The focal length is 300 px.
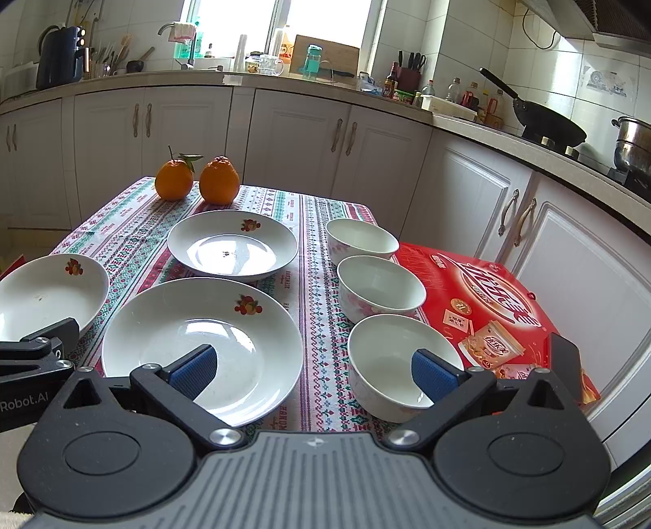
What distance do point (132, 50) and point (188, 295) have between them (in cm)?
173.1

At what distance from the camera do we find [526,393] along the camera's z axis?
2.62 inches

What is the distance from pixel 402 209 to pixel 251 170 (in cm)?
70.6

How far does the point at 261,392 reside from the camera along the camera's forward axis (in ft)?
0.795

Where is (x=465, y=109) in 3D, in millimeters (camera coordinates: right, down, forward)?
(675, -763, 1085)

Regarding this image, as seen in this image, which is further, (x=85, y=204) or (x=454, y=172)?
(x=85, y=204)

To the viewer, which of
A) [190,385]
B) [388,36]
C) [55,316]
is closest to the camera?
[190,385]

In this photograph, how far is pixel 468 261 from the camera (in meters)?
0.607

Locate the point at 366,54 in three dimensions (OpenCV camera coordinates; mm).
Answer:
(297, -1290, 1373)

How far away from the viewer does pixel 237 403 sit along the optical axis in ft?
0.760

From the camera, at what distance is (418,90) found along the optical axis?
4.381ft

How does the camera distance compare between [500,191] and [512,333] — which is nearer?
[512,333]

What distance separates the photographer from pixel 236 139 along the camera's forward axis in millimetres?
1094

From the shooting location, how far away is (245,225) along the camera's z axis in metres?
0.475

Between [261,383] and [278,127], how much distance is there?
1.086m

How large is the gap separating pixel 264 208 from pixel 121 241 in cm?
29.0

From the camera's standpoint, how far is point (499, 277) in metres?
0.576

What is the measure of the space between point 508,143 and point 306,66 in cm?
100.1

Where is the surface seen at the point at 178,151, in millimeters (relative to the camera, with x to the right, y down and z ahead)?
(-561, -527, 1081)

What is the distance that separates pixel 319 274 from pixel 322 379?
180 millimetres

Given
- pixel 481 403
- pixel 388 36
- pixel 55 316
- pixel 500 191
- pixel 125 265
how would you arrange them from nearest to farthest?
pixel 481 403
pixel 55 316
pixel 125 265
pixel 500 191
pixel 388 36

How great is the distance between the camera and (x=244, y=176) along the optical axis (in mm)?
1190

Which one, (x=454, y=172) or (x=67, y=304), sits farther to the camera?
(x=454, y=172)
